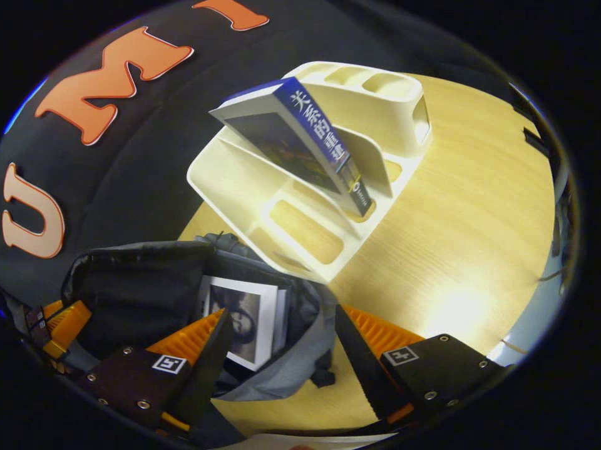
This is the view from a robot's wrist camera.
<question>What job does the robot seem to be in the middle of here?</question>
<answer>Moving books between a bag and a rack.</answer>
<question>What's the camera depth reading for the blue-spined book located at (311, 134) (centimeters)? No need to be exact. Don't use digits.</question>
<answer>sixteen centimetres</answer>
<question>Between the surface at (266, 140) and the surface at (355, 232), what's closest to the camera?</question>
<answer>the surface at (266, 140)</answer>
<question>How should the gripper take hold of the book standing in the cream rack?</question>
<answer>Grip both covers gently near the spine, then lift straight out.</answer>
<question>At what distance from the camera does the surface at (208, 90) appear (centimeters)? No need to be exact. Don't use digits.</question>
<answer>thirty-seven centimetres</answer>
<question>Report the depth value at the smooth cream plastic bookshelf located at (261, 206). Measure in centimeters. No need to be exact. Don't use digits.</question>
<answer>forty centimetres</answer>
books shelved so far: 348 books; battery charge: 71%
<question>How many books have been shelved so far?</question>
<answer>348 books</answer>
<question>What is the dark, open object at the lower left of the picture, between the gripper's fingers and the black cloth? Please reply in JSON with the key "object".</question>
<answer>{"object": "bag"}</answer>
